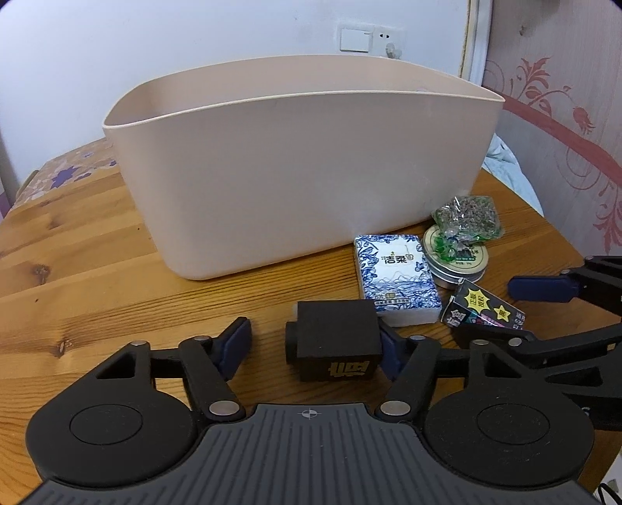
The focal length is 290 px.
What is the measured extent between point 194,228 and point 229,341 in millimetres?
67

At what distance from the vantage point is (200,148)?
115mm

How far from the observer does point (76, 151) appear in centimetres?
41.9

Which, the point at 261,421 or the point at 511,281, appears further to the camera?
the point at 511,281

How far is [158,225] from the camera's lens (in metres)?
0.144

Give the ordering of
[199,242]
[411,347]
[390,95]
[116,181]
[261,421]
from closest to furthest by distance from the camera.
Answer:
[261,421] < [411,347] < [390,95] < [199,242] < [116,181]

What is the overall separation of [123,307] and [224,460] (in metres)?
0.173

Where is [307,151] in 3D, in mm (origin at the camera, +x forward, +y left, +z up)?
(136, 2, 51)

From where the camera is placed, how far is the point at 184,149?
0.113m

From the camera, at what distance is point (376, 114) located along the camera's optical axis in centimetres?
13.2

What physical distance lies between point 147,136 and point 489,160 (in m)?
0.619

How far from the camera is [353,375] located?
13.0 centimetres

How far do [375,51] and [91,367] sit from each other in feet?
2.362

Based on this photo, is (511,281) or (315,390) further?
(511,281)

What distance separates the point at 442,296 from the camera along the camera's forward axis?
0.182m

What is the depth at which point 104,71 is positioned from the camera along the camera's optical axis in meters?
0.363

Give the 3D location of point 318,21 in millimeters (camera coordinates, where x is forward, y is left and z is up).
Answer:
(451, -16, 477)

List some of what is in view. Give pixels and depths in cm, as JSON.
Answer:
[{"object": "tall beige bin", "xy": [295, 162], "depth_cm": 13.9}, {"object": "blue-and-white tissue pack", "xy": [393, 276], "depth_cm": 16.9}, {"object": "black box", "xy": [334, 342], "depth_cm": 12.1}, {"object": "round tin", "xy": [459, 263], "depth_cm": 17.7}, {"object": "wooden table", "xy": [77, 272], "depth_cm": 19.5}]
